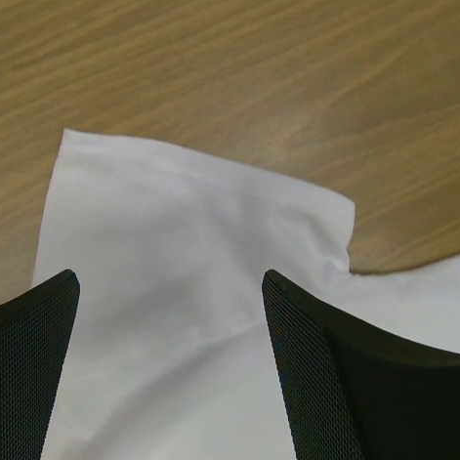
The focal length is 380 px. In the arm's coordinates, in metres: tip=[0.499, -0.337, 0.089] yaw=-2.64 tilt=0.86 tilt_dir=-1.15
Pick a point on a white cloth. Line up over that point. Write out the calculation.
White cloth: pixel (169, 230)
Spot straight below the gripper: (161, 262)
Error right in the picture ≈ 0.004 m
Error up in the picture ≈ 0.017 m
Picture right, in the arm's axes = (cos(yaw), sin(yaw)) = (cos(-2.64), sin(-2.64)) = (-0.877, -0.481)
Picture up, in the arm's axes = (-sin(yaw), cos(yaw)) = (0.481, -0.877)
Move = error right · picture right + error up · picture up = 0.004 · (-0.877, -0.481) + 0.017 · (0.481, -0.877) = (0.005, -0.017) m
Target = tip + move = (0.499, -0.337) + (0.005, -0.017) = (0.504, -0.354) m
Distance to move = √(0.005² + (-0.017)²) = 0.018 m
Lined up to begin with (within 0.02 m)? 0.018 < 0.02, so yes
